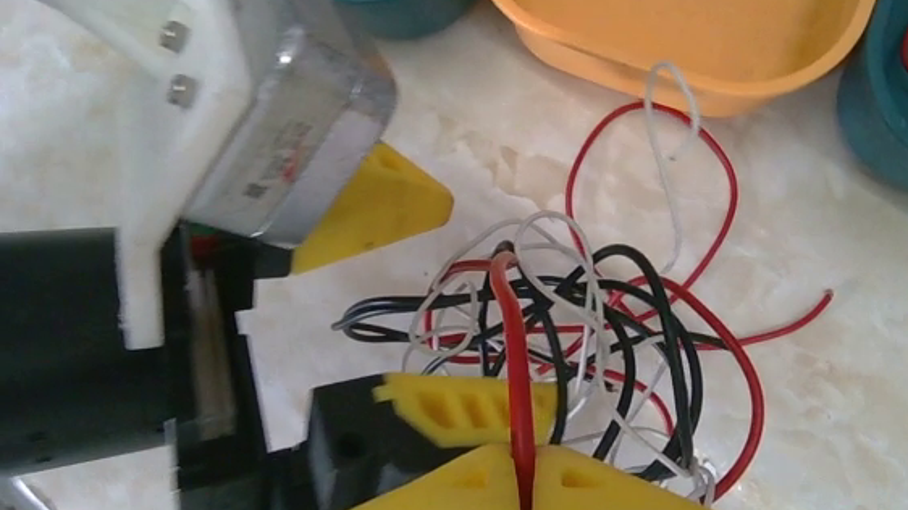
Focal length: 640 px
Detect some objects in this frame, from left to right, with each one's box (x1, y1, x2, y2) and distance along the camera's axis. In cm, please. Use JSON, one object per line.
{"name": "white wire", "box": [401, 273, 480, 371], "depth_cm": 30.2}
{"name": "white wire", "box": [514, 210, 609, 416], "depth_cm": 28.4}

